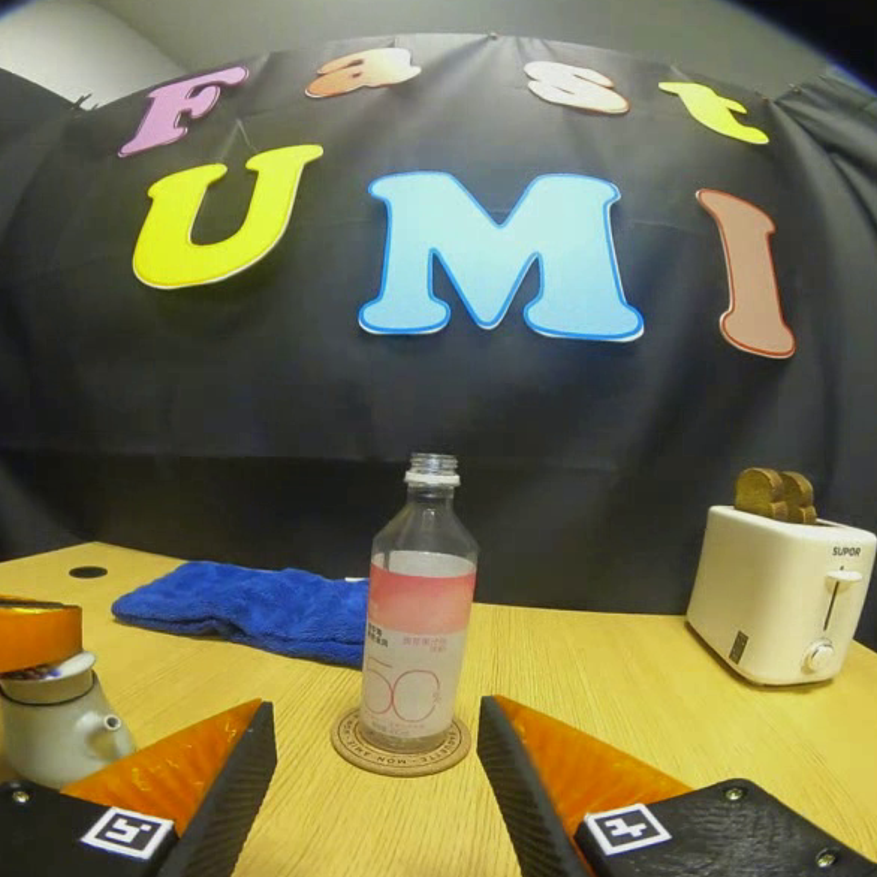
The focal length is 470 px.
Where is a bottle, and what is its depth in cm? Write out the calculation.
Position in the image: (421, 547)
Opposite edges: (367, 599), (470, 606)
Size in pixels = √((470 − 367)² + (606 − 599)²) = 103 px
True size ≈ 5.5 cm
Depth = focal length × true size ÷ size in pixels = 470 × 5.5 ÷ 103 = 25.1 cm
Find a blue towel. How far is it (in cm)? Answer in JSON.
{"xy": [288, 614], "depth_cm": 43.7}
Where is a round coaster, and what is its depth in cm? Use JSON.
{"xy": [367, 756], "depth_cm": 24.9}
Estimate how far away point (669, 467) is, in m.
0.498
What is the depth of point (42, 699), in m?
0.156
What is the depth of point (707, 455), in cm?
48.2
